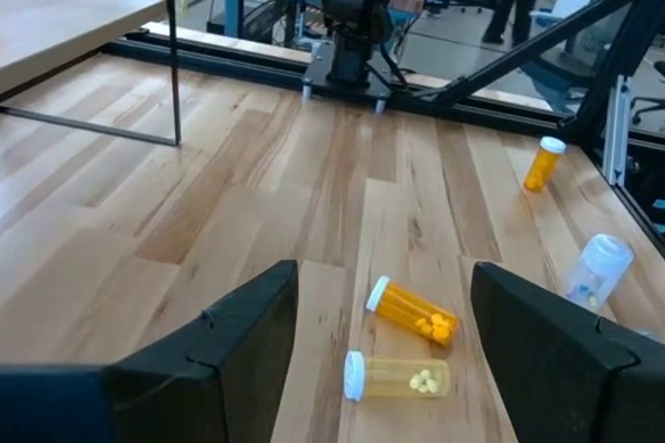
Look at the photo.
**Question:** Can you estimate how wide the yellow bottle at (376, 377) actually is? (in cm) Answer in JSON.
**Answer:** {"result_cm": 2.3}

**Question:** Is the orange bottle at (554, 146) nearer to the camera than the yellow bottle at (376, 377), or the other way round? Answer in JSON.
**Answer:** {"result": "yellow bottle"}

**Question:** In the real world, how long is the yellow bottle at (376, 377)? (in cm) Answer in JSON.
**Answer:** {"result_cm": 6.6}

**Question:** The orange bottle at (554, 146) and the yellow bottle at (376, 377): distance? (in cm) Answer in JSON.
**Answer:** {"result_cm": 33.8}

